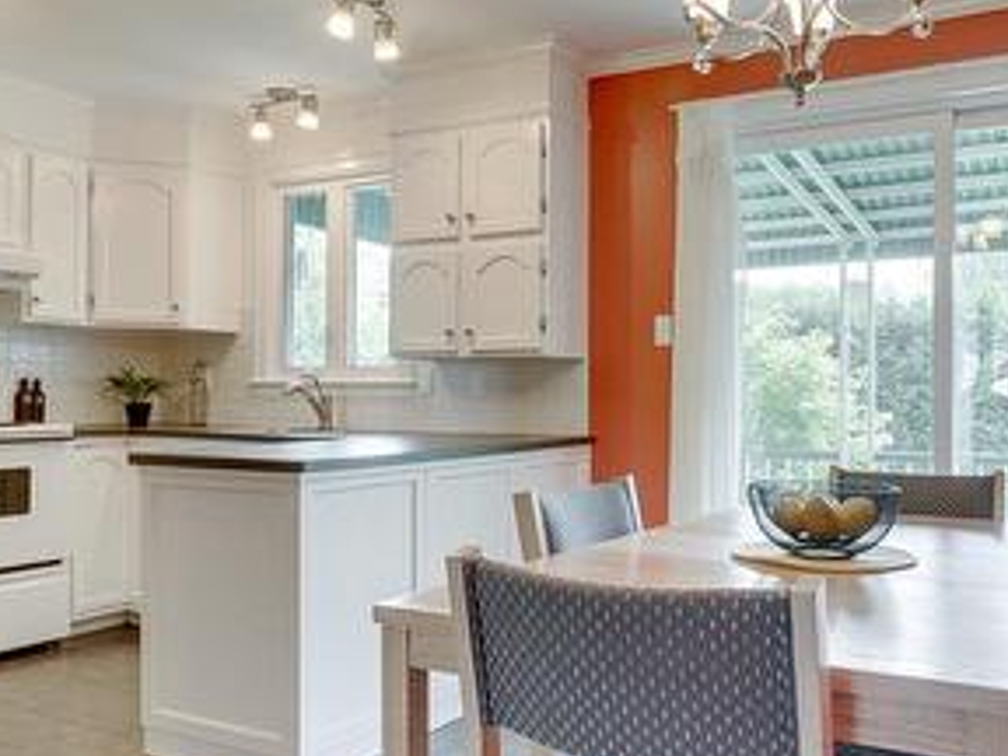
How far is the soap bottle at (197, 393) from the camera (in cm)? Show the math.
Edge pixels: (198, 359), (198, 426)
True span ≈ 35.6 cm
Span in pixels = 426 - 359 = 67 px
Focal length ≈ 960 px
Distance from the camera = focal length × true span / span in pixels = 960 × 35.6 / 67 = 510.1 cm
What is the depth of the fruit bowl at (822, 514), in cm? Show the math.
Edge pixels: (750, 509), (898, 513)
True span ≈ 27.6 cm
Span in pixels = √((898 - 750)² + (513 - 509)²) = 148 px
Distance from the camera = focal length × true span / span in pixels = 960 × 27.6 / 148 = 179.0 cm
